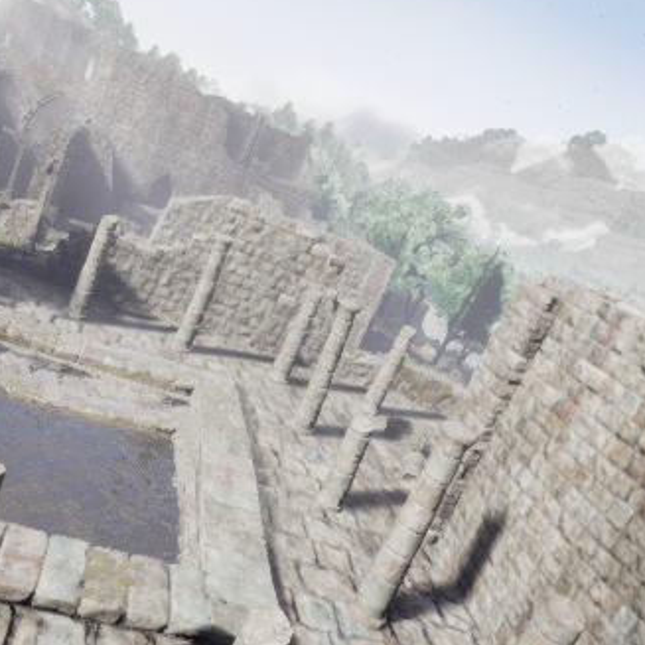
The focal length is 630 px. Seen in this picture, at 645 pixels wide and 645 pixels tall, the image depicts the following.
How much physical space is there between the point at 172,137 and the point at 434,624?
45346mm

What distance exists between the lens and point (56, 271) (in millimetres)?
20969

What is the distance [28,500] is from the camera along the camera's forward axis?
1095 centimetres

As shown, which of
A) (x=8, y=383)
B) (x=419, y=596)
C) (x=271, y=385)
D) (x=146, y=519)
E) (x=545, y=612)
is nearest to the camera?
(x=545, y=612)

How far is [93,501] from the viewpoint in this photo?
11.7 meters

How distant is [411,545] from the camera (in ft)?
37.2

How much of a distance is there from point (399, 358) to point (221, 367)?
6.16m

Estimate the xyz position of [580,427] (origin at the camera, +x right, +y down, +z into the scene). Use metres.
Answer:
(4.87, 1.97, 12.55)

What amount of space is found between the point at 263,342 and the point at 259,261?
3.12 metres

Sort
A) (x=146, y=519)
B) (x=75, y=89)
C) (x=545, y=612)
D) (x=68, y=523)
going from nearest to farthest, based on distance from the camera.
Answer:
1. (x=545, y=612)
2. (x=68, y=523)
3. (x=146, y=519)
4. (x=75, y=89)

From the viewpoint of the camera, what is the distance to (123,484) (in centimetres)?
1264

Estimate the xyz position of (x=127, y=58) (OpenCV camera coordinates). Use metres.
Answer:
(-15.31, -20.61, 47.37)

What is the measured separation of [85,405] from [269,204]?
100 feet

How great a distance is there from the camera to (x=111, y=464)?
13089 millimetres

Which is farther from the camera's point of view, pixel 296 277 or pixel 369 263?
pixel 369 263

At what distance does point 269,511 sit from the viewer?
13.6m

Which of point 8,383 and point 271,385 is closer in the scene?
point 8,383

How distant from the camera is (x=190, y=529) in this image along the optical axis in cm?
1228

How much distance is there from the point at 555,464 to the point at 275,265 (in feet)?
41.7

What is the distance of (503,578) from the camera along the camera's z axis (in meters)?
13.1

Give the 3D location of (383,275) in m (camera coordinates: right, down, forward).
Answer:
(3.38, -2.79, 36.69)

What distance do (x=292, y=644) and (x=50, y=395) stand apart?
8258 mm

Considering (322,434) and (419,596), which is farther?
(322,434)
